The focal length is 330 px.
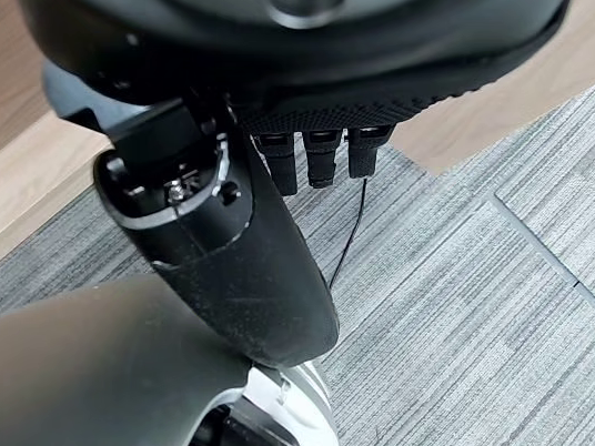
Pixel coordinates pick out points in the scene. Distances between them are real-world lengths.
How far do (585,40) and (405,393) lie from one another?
0.549m

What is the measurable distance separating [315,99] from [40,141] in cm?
63.7

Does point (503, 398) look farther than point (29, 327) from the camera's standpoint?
Yes

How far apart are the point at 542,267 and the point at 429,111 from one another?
40.4 centimetres

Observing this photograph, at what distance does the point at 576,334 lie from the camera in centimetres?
63.8

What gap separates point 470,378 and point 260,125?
69.1 centimetres

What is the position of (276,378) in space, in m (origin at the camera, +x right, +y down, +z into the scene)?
(-0.006, 0.043, 0.093)

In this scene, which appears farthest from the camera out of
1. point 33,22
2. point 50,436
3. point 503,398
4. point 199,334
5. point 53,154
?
point 503,398

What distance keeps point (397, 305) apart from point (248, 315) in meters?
0.586

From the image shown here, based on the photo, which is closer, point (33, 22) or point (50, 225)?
point (33, 22)

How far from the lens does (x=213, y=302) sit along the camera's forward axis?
0.070 m

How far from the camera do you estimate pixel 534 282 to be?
64.3cm

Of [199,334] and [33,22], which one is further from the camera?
[199,334]

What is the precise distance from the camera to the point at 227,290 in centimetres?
6.9

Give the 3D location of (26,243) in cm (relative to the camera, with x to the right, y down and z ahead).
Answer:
(-47.6, 3.6, 58.3)

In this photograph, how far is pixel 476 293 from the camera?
631 millimetres

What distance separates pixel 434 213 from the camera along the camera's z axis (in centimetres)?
63.9

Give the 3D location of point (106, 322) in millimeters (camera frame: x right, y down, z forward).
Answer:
(-58, 30, 101)

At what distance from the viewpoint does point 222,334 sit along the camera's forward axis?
3.15 inches

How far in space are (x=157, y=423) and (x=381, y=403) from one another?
615mm

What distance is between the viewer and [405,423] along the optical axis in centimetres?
59.3

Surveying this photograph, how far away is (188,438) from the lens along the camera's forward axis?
0.226 ft

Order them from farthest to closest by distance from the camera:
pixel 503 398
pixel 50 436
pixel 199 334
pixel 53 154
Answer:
pixel 503 398 > pixel 53 154 > pixel 199 334 > pixel 50 436
